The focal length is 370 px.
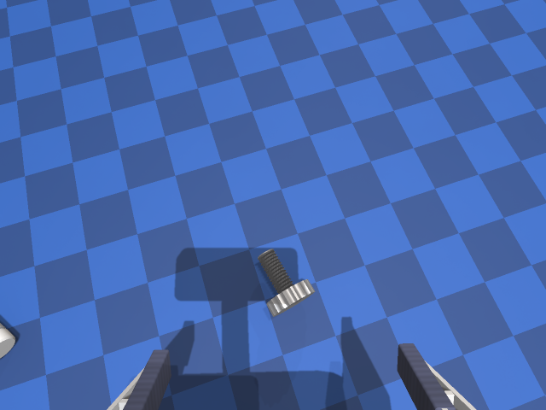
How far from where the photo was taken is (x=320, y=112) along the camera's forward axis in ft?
0.929

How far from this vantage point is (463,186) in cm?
26.1

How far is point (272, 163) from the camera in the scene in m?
0.268

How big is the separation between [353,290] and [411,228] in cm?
5.9

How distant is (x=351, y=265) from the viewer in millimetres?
242

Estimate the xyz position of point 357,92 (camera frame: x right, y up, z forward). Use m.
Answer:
(0.066, 0.087, 0.289)

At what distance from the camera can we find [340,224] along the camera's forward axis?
9.90 inches

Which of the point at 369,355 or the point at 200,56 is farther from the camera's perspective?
the point at 200,56

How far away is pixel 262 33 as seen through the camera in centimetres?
31.1

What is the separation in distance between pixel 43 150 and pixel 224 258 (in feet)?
0.522

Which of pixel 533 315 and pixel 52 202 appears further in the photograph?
pixel 52 202

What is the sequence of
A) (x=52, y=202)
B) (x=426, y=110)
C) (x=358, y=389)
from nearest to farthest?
1. (x=358, y=389)
2. (x=52, y=202)
3. (x=426, y=110)

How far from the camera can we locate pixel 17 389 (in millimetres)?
217

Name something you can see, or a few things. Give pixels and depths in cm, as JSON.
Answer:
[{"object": "bolt", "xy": [282, 284], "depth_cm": 21.9}]

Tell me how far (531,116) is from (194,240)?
26.6 cm

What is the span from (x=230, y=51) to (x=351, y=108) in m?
0.109

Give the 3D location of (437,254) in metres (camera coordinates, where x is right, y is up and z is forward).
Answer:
(0.108, -0.032, 0.244)

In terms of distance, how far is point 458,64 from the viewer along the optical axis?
0.979 ft
